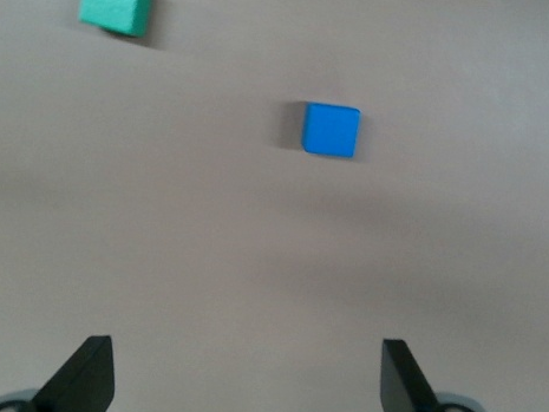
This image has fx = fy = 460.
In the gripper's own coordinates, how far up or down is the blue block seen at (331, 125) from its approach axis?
up 8.3 centimeters
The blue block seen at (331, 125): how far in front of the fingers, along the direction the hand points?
30.7 centimeters
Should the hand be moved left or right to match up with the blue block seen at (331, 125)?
right
